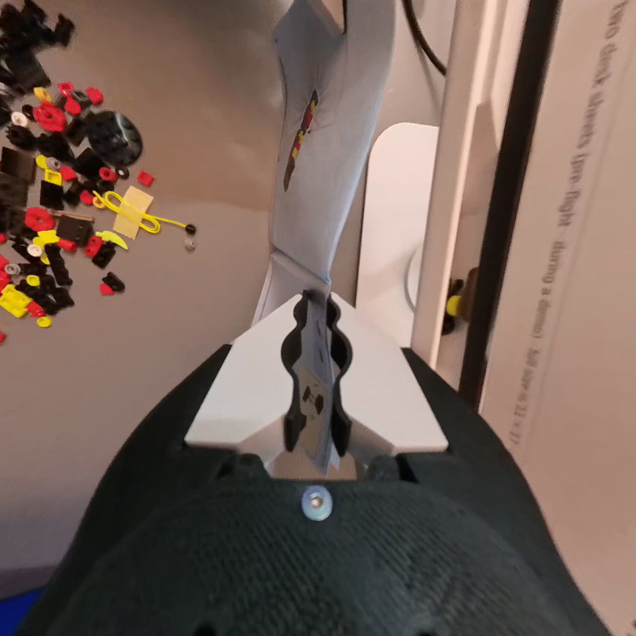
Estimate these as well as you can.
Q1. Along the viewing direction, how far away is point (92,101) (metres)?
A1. 0.173 m

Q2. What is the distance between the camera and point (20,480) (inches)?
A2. 8.8 in

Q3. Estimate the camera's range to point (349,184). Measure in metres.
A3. 0.116 m

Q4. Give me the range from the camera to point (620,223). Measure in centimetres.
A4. 6.0 cm

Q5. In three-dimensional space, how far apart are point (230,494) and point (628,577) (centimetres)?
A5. 9.6 cm

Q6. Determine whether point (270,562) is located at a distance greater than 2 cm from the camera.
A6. Yep

